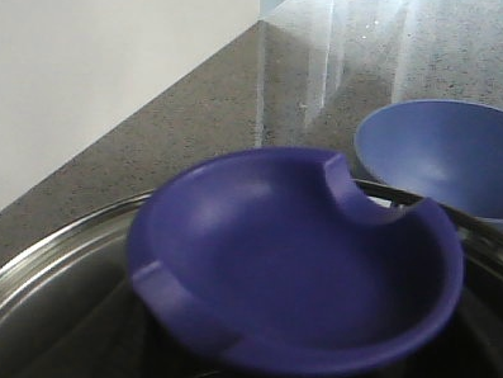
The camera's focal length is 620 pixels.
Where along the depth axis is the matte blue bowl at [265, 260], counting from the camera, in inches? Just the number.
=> 5.1
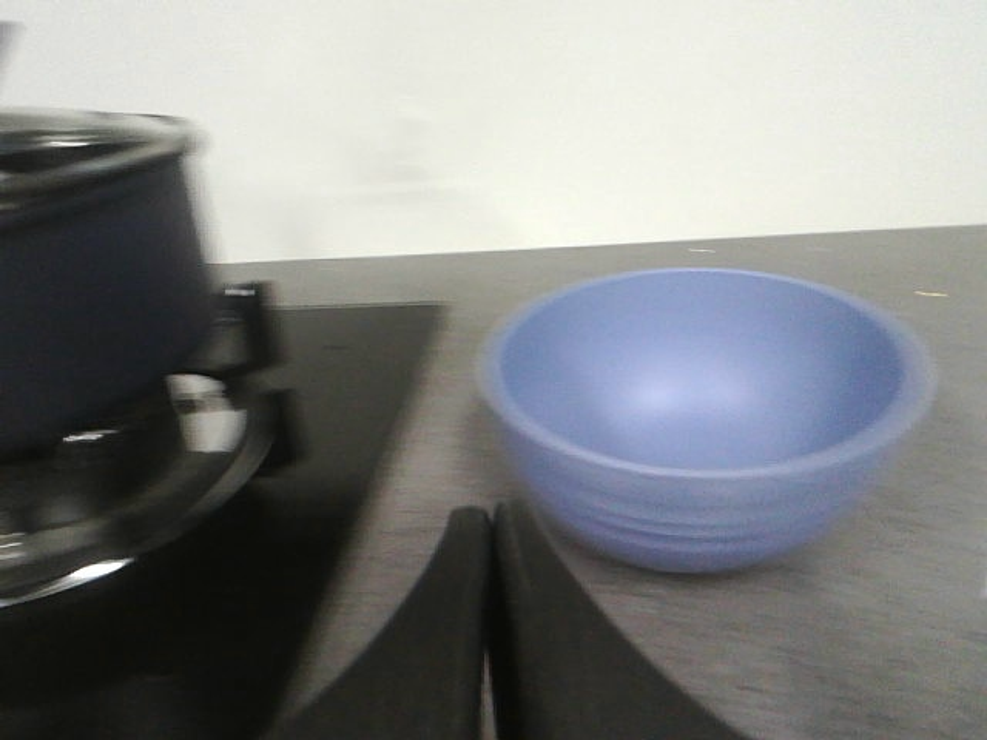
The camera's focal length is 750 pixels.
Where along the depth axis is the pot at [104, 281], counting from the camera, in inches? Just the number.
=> 10.4
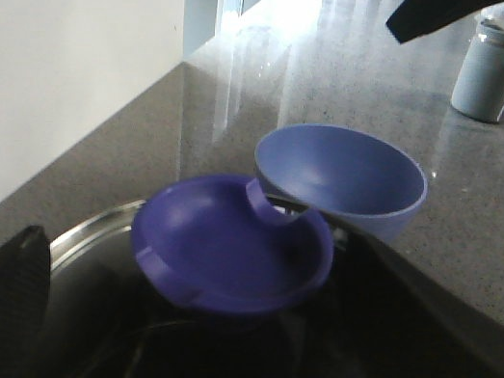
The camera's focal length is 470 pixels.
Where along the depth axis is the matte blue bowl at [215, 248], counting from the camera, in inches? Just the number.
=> 6.0
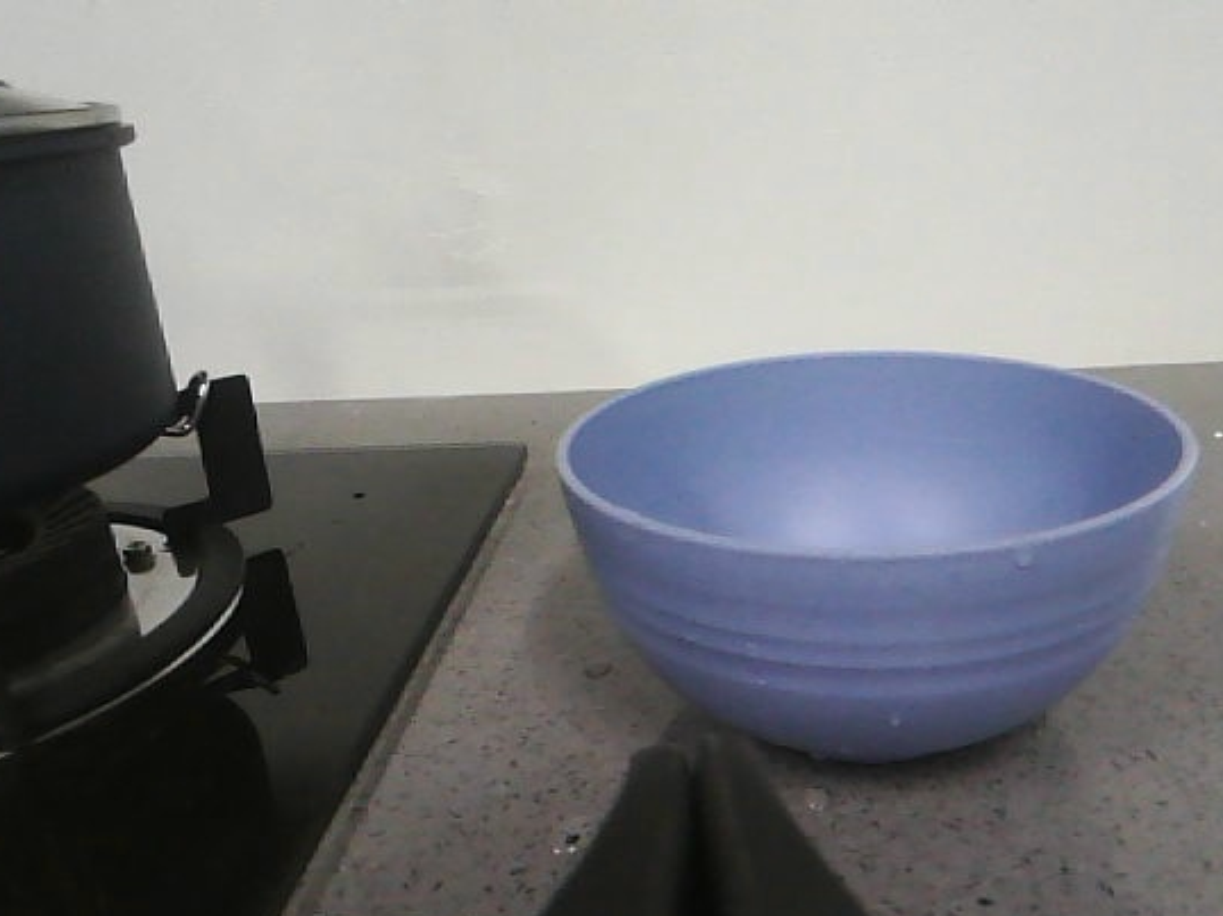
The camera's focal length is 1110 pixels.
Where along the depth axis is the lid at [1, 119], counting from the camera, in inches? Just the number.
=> 10.0
